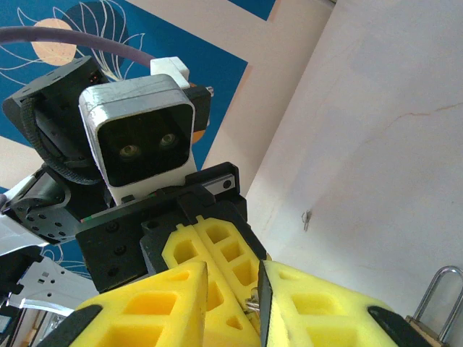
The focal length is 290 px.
how should the end effector move to reach the padlock at (431, 335), relative to itself
[A] right 0.132m / up 0.108m / forward 0.051m [B] left 0.132m / down 0.108m / forward 0.051m [C] right 0.132m / down 0.108m / forward 0.051m [D] left 0.132m / up 0.108m / forward 0.051m
C
